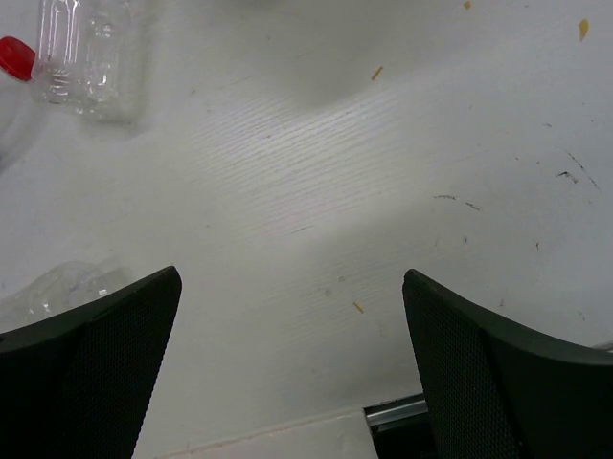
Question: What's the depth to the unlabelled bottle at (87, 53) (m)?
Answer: 0.327 m.

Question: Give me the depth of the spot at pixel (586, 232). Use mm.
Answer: 272 mm.

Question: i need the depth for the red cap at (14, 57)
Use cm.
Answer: 29.5 cm.

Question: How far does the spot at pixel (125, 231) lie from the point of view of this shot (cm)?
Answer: 33.3 cm.

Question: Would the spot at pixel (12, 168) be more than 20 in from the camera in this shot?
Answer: No.

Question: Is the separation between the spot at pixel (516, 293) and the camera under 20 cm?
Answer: No.

